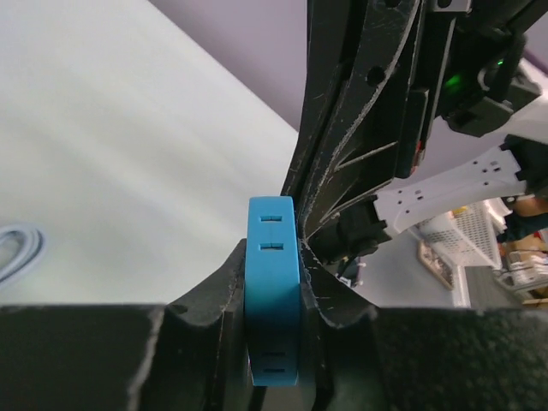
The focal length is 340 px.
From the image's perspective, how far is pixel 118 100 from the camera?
1.664 ft

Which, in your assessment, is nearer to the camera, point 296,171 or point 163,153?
point 296,171

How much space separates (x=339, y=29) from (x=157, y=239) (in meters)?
0.367

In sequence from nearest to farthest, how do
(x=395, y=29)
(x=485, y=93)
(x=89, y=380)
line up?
1. (x=89, y=380)
2. (x=395, y=29)
3. (x=485, y=93)

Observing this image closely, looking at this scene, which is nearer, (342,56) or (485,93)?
(342,56)

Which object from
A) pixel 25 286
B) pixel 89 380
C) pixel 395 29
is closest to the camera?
pixel 89 380

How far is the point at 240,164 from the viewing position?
0.612m

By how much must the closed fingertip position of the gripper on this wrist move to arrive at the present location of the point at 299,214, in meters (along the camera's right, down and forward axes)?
(0.012, -0.013, 0.008)

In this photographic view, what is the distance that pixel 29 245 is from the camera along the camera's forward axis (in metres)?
0.335

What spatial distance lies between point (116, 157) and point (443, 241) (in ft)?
2.752

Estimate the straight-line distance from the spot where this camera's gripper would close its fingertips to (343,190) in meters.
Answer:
0.057

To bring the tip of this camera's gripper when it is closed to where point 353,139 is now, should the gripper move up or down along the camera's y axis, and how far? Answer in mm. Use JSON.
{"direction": "up", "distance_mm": 51}

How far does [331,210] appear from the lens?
17.9cm

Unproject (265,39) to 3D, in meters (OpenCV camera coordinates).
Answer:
(-0.025, -0.344, 0.702)

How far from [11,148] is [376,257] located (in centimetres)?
67.0

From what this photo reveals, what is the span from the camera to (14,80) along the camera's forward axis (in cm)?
42.1

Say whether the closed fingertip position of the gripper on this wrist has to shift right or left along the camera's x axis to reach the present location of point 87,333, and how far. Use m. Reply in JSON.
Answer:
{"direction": "left", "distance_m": 0.017}

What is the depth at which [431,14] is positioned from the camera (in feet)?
0.525

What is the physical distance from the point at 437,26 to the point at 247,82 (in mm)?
661

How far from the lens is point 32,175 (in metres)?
0.382

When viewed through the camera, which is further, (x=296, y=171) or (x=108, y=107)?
(x=108, y=107)

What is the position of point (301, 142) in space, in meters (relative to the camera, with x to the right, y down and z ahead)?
(0.012, -0.030, 0.163)

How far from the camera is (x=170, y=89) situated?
589 mm

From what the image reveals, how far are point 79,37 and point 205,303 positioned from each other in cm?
59.5

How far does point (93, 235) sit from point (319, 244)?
1.191 ft

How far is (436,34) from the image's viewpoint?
164 millimetres

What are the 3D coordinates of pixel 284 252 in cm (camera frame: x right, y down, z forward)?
(0.2, 1.6, 10.7)
